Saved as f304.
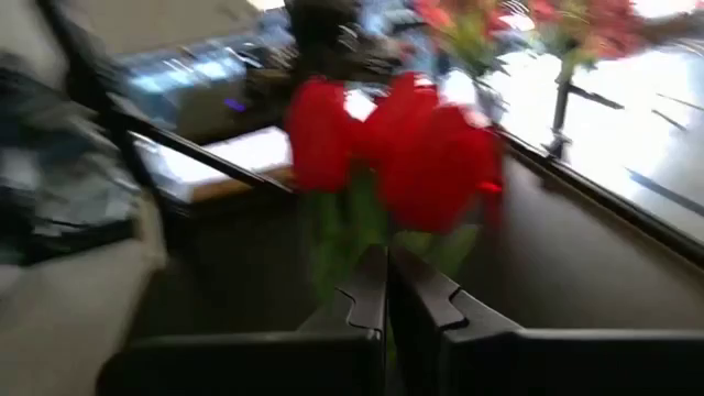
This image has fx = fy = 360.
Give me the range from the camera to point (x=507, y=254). 51.0cm
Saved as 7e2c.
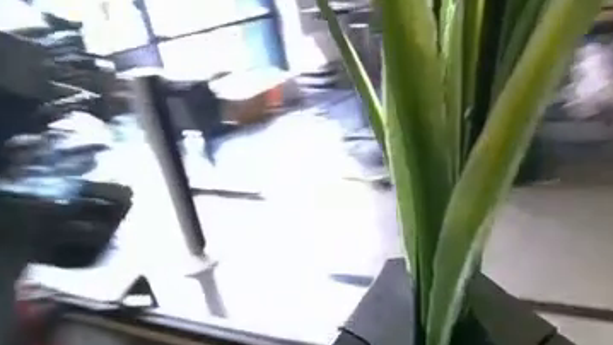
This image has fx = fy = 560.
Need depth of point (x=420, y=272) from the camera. 8.5cm
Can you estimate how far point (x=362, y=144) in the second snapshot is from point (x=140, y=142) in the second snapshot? 172.2cm
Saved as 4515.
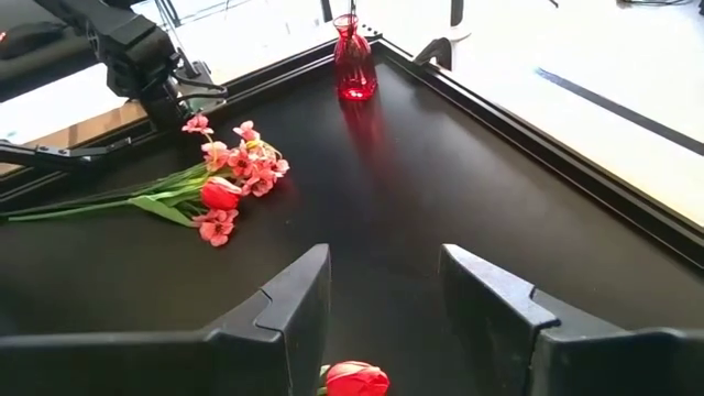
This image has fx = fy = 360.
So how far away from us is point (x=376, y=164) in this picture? 45.1cm
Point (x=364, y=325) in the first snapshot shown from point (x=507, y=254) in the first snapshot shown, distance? 50.0cm
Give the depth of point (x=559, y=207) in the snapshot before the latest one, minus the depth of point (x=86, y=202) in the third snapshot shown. 207.7cm
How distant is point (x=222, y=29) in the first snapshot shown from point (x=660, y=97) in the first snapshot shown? 356.5cm
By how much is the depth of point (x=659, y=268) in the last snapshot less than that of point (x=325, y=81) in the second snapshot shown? 475.5cm
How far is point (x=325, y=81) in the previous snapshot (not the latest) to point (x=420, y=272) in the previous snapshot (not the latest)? 505.2cm
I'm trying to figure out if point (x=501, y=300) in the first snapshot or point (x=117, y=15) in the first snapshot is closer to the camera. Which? point (x=501, y=300) in the first snapshot
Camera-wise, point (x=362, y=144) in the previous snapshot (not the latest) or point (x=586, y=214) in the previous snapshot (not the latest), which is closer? point (x=586, y=214) in the previous snapshot (not the latest)
